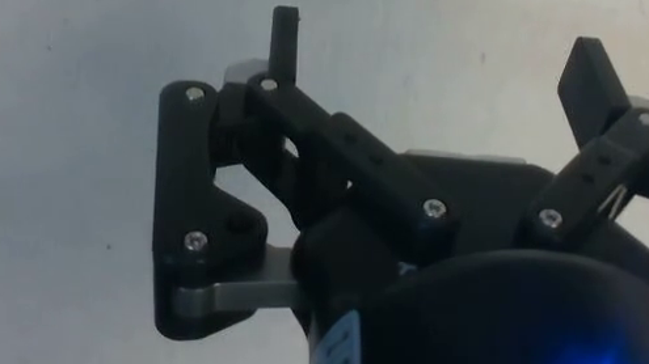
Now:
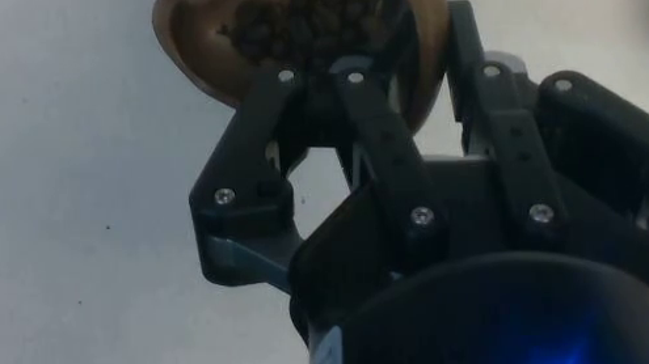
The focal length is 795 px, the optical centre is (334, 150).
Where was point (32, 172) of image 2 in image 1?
[85, 83]
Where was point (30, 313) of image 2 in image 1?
[45, 251]
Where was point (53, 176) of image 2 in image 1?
[108, 90]
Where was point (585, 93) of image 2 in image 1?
moved
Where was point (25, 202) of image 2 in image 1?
[69, 118]
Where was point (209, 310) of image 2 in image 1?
hidden
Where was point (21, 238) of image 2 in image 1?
[55, 161]
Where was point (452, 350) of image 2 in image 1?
on the gripper
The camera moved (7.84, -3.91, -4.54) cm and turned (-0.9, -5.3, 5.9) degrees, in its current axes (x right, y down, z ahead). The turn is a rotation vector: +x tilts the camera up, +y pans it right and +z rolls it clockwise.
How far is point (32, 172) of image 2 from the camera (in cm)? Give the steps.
Match in image 1: (85, 83)
Lens distortion: small
Without the rotation = (85, 83) rotated by (0.9, 5.3, -5.9) degrees = (157, 94)
Shift in x = 157 - 32 = 125 px
Pixels from centre = 157 - 334 = -177 px
Depth = (focal length * move right - pixels from centre * move ahead) / shift = (795 * 7.84 - (-177) * (-4.54)) / 125 = (6232.8 - 803.58) / 125 = 5429.22 / 125 = 43.4 cm
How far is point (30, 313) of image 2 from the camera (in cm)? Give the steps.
Match in image 1: (45, 251)
Lens distortion: small
Without the rotation = (45, 251) rotated by (0.9, 5.3, -5.9) degrees = (137, 260)
Shift in x = 137 - 30 = 107 px
Pixels from centre = 137 - 334 = -197 px
Depth = (focal length * move right - pixels from centre * move ahead) / shift = (795 * 7.84 - (-197) * (-4.54)) / 107 = (6232.8 - 894.38) / 107 = 5338.42 / 107 = 49.9 cm
